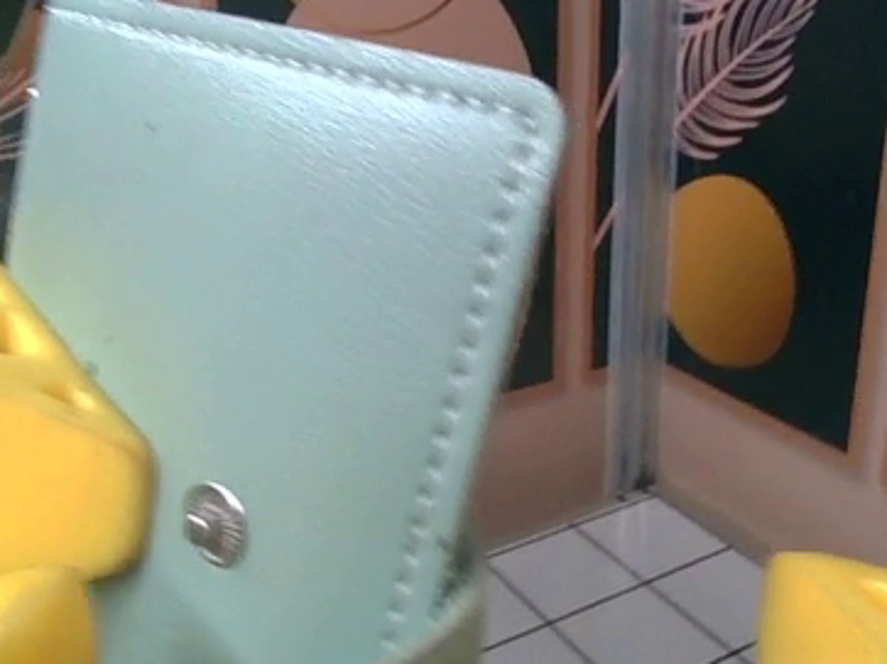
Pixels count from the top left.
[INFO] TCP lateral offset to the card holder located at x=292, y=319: left by 0.5 inches
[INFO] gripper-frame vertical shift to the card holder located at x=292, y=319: up by 0.9 inches
